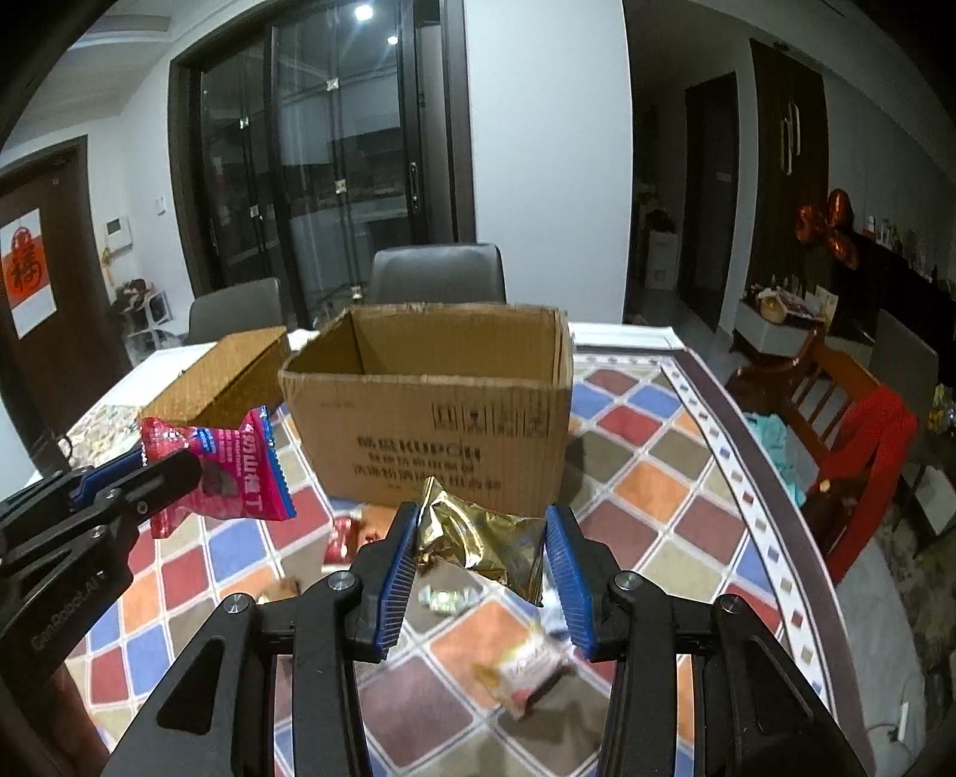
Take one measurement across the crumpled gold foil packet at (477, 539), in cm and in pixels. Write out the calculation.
Actual size ~ 4.1 cm
Edges: (421, 521), (543, 562)
Size in pixels = sqrt((543 - 421)**2 + (562 - 521)**2) = 129 px
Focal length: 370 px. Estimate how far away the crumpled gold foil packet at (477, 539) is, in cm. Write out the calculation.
Depth = focal length * actual size / size in pixels = 370 * 4.1 / 129 = 11.8 cm
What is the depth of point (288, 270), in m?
1.534
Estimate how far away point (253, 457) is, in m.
0.147
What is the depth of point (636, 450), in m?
0.399
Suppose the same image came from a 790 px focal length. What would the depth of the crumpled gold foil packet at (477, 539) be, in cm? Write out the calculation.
Depth = focal length * actual size / size in pixels = 790 * 4.1 / 129 = 25.1 cm
